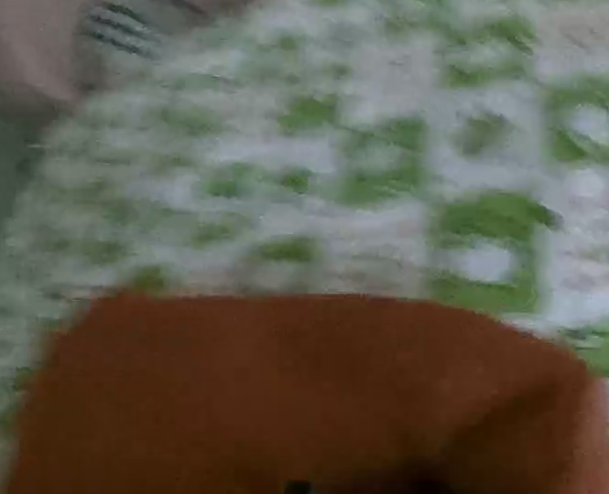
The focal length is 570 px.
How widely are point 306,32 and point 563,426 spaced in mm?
255

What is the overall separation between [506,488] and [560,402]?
22 millimetres

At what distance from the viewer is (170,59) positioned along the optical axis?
376 mm

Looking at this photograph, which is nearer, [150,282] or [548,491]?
[548,491]

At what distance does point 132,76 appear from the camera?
0.406m

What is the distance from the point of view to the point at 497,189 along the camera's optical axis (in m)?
0.179

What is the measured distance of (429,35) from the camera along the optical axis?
9.54 inches

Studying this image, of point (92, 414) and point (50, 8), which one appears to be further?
point (50, 8)

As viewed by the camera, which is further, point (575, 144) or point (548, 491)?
point (575, 144)

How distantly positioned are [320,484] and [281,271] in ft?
0.322

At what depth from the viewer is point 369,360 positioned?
5.47 inches

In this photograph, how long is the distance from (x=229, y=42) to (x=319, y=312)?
9.40 inches

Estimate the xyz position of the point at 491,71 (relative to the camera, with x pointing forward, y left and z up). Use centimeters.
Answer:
(21.0, -7.2, 7.2)

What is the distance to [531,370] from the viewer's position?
11.5cm

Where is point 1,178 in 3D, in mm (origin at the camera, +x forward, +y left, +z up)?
(456, 272, 72)

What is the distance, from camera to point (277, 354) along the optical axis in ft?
0.516

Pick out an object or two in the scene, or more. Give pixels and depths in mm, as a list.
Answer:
- cloth (229, 420): 153 mm

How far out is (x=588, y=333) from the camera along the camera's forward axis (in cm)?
14.5
